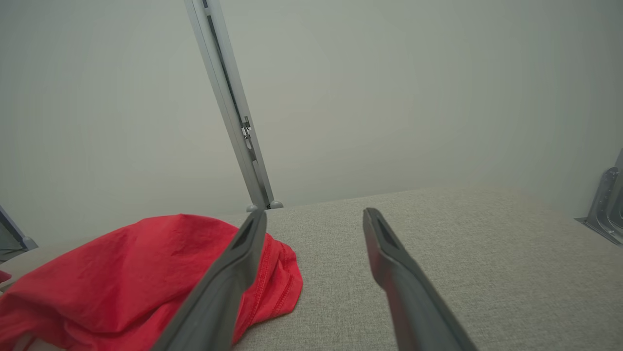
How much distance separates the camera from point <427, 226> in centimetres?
32.0 cm.

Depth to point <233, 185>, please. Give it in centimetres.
73.1 cm.

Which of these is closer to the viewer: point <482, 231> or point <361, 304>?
Point <361, 304>.

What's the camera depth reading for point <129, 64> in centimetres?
58.8 cm.

